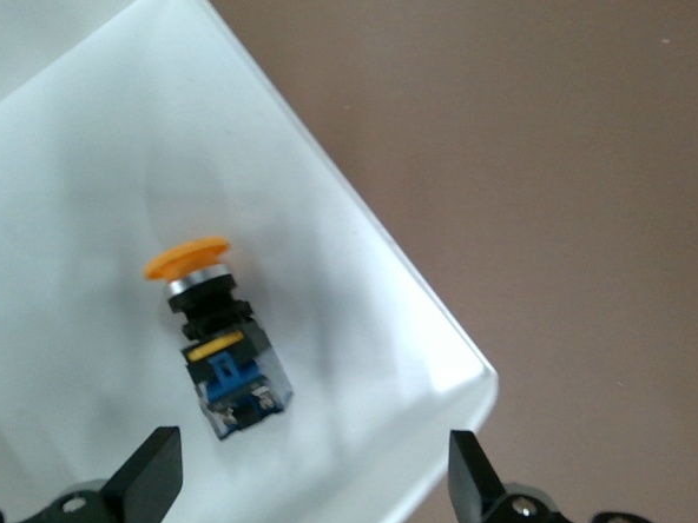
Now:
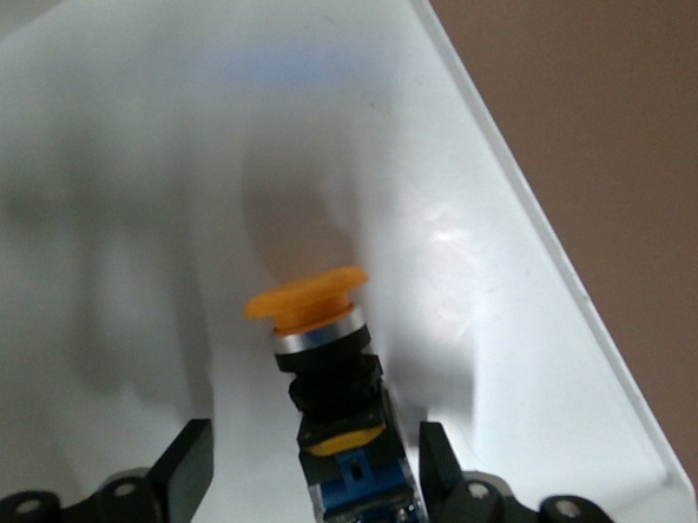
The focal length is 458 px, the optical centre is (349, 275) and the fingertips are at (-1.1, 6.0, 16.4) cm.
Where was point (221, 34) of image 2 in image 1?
[125, 98]
